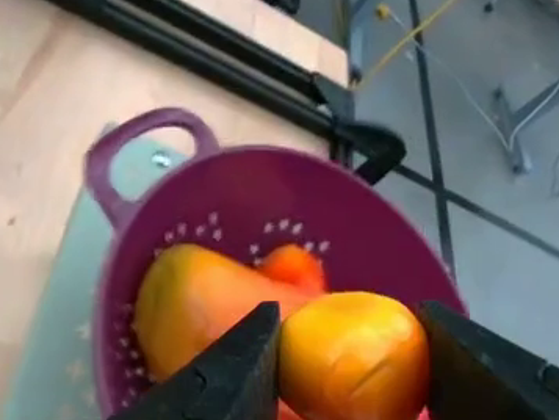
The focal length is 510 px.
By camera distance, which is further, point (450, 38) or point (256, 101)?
point (450, 38)

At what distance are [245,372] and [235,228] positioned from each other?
144mm

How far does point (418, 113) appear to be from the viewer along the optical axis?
7.968 feet

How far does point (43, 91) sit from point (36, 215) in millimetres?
116

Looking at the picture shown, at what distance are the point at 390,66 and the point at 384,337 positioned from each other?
2.579 metres

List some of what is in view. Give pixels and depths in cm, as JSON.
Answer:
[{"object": "small orange-yellow toy fruit", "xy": [354, 361], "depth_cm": 8.7}, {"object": "larger orange oblong fruit", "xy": [185, 311], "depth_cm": 16.3}, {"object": "purple perforated bowl", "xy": [412, 289], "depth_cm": 22.0}]

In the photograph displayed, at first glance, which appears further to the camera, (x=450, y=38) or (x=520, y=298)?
(x=450, y=38)

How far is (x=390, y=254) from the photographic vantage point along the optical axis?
0.221m

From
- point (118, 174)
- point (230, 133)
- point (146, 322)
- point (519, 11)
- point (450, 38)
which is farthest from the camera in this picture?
point (519, 11)

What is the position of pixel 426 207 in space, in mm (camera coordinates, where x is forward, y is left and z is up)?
(2078, -612, 8)

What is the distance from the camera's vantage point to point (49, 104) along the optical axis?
41.7cm

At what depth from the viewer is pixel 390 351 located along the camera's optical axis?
0.089 metres

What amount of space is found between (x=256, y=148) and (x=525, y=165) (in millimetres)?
2828

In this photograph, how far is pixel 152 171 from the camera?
0.248 m

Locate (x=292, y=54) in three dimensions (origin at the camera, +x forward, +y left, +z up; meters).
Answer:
(0.619, -0.016, 0.188)

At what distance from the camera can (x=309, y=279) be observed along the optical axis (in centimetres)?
20.2

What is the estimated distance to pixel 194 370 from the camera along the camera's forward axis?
0.234 ft

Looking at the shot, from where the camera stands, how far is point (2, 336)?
1.035 ft
